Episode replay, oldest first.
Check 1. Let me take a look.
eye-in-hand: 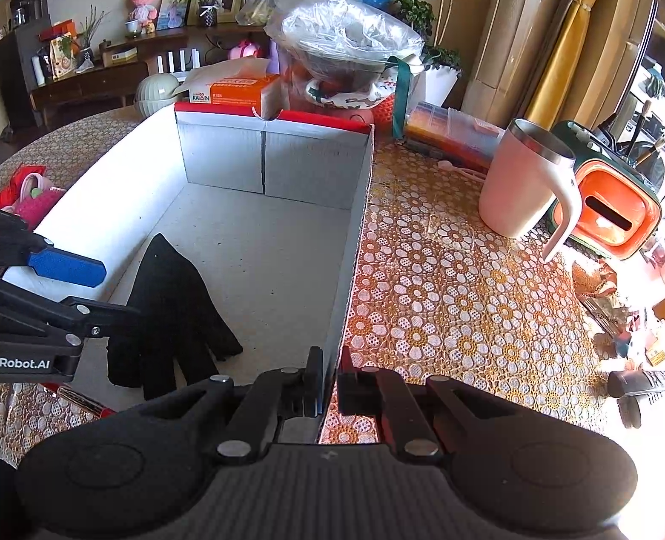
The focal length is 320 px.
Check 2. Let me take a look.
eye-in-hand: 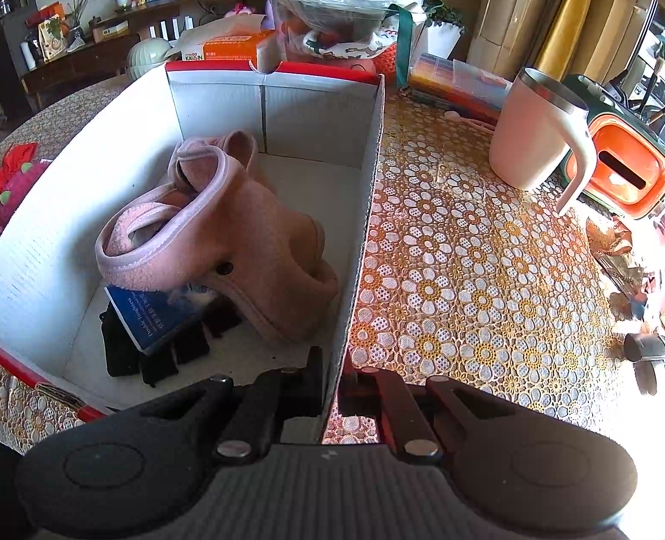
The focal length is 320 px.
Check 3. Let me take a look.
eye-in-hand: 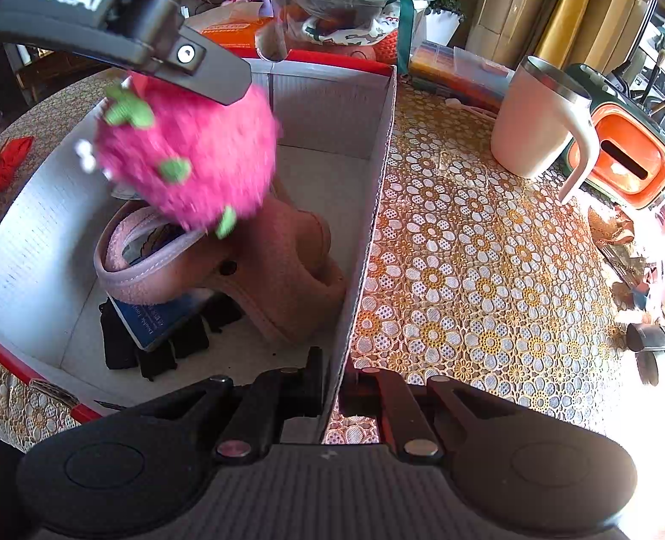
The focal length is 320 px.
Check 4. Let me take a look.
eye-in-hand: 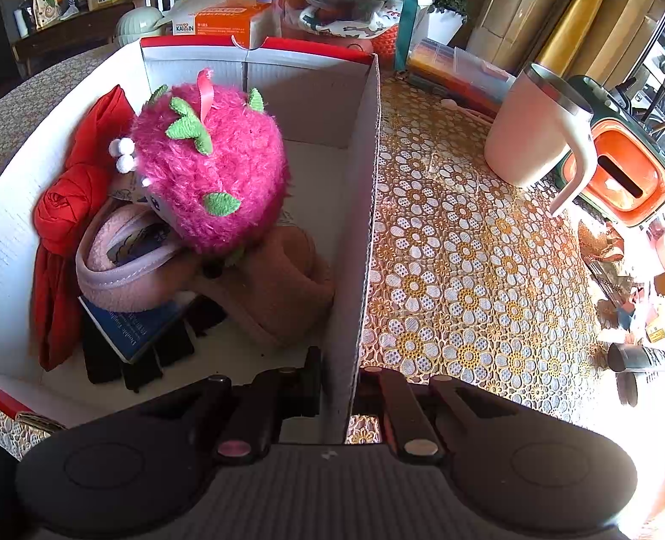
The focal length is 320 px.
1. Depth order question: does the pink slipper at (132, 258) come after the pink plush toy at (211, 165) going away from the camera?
yes
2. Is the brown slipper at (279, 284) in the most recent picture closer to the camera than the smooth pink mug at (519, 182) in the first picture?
yes
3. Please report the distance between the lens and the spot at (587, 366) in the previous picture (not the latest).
20.7cm
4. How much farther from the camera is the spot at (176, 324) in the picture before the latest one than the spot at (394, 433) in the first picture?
11.2cm
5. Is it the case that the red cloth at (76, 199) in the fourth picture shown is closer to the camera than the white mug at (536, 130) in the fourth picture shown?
yes
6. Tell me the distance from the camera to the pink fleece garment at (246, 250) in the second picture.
17.4cm
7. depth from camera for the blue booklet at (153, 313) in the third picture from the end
17.2cm
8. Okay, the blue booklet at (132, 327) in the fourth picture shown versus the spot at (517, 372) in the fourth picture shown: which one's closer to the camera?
the blue booklet at (132, 327) in the fourth picture shown
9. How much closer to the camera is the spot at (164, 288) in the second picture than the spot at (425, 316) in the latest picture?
6.2cm
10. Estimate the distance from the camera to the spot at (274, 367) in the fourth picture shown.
18.5cm
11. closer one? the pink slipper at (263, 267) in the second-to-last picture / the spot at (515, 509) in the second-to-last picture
the spot at (515, 509) in the second-to-last picture
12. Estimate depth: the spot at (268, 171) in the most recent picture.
13.3cm
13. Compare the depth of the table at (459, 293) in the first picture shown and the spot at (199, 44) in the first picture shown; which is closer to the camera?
the table at (459, 293) in the first picture shown
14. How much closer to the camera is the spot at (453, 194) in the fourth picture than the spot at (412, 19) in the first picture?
87.3cm
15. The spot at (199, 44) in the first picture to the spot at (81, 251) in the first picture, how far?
185.6cm
